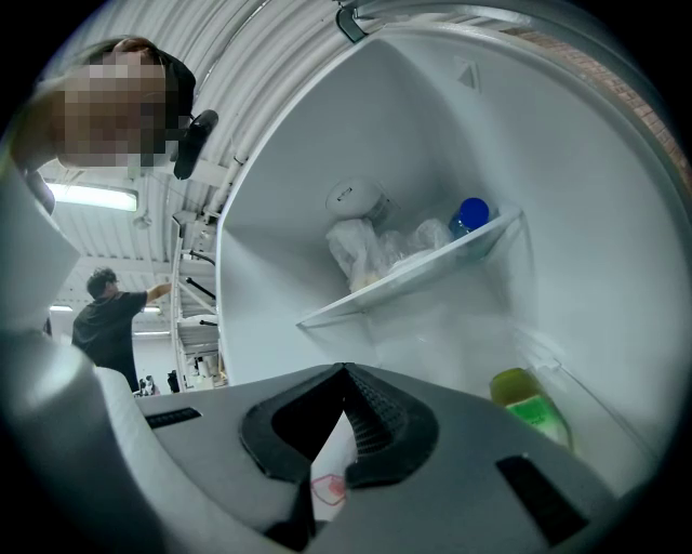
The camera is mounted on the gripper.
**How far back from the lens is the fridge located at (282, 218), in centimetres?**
32.6

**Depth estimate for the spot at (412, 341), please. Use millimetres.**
441

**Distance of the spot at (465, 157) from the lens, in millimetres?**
164

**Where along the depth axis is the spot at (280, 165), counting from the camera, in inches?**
8.6

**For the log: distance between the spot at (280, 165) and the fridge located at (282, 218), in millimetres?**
122

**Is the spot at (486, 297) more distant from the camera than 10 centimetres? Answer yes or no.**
Yes

